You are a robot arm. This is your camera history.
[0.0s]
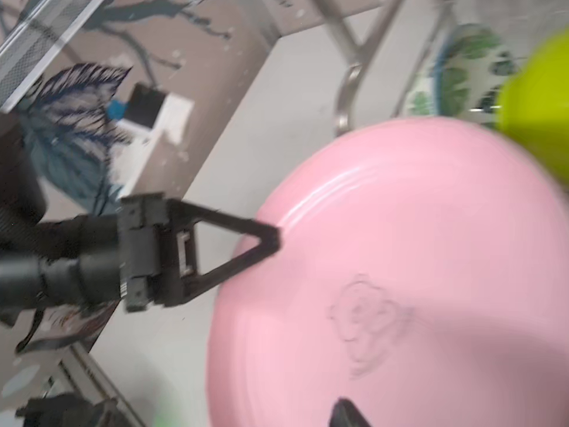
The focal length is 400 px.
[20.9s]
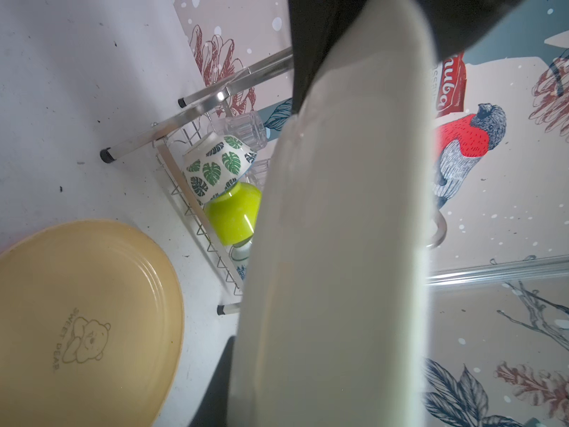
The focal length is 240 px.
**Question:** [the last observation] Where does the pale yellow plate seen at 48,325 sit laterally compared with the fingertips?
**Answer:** Left: 16.8 cm.

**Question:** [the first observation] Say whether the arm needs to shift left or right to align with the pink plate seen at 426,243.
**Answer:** Right.

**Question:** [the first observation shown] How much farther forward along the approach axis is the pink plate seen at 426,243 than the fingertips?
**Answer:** 10.0 cm.

